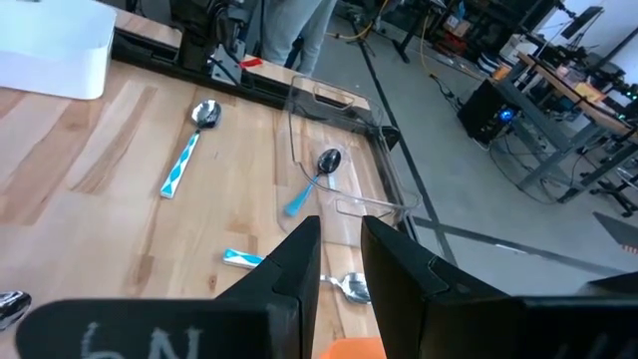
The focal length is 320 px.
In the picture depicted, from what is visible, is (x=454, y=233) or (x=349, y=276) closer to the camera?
(x=349, y=276)

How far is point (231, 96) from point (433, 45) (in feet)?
17.166

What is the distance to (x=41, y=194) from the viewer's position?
1.069 feet

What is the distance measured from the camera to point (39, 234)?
300mm

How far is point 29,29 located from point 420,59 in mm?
4840

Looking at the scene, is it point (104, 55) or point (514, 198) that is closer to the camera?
point (104, 55)

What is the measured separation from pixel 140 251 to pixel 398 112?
116.97 inches

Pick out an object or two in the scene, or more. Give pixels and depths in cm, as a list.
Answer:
- blue-handled spoon [313, 180]: 51.5 cm

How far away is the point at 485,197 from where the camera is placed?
258.0 centimetres

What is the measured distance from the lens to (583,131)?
2.683 meters

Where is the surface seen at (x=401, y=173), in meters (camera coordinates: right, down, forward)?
(0.600, -0.024, 2.316)

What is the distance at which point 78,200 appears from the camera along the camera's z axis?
1.107 ft

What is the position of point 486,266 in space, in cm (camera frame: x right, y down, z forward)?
(103.5, 55.1, 196.2)

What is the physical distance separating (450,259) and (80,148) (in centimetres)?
188.7

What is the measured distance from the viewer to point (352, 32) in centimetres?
423.0

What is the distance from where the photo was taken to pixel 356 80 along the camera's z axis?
320.4 cm

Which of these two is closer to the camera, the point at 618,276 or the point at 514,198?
the point at 618,276

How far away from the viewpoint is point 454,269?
7.0 cm
